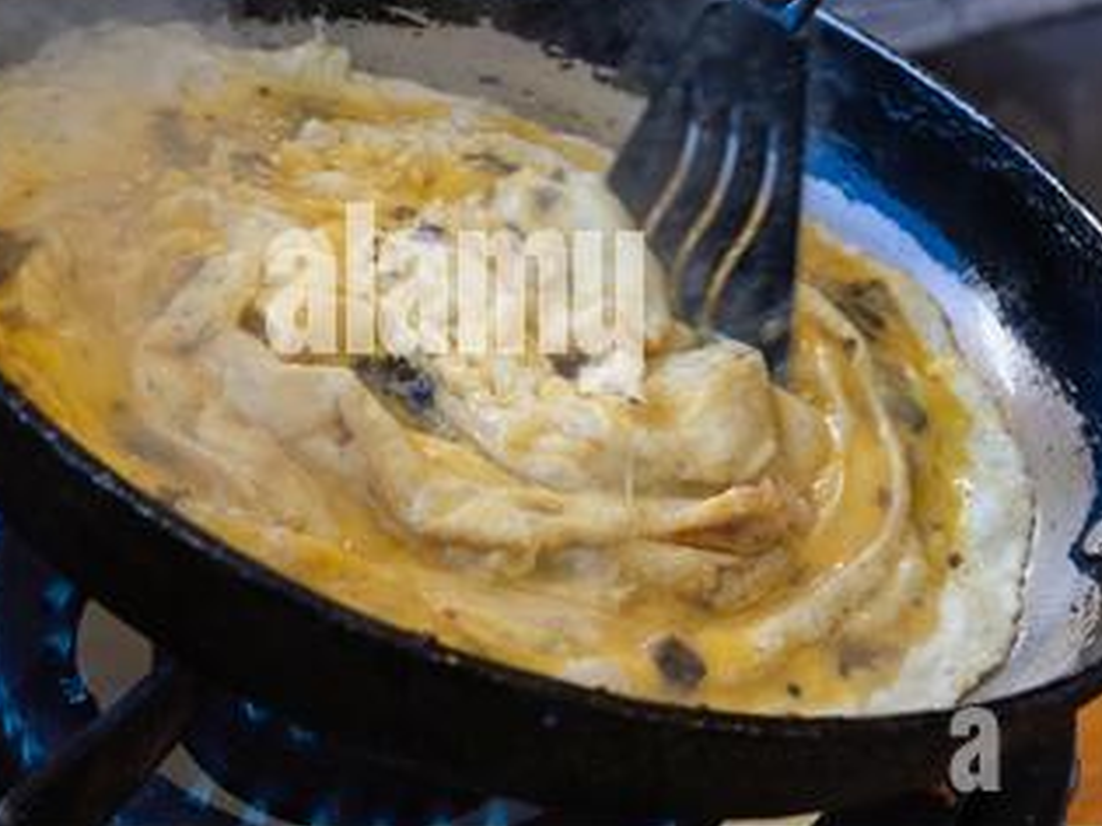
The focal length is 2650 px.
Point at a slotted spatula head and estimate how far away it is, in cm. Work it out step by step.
Pixel: (725, 176)
Endpoints: (725, 5), (725, 334)
Size in pixels = 334 - 5 = 329 px
Physical size ~ 6.8 cm
Depth = focal length * physical size / size in pixels = 2650 * 6.8 / 329 = 54.8 cm
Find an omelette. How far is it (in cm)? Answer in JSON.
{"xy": [474, 446], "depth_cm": 51.7}
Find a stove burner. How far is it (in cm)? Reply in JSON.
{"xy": [218, 733], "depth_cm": 52.7}
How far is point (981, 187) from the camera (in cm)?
57.1
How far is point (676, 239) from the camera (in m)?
0.558
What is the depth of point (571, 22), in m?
0.606
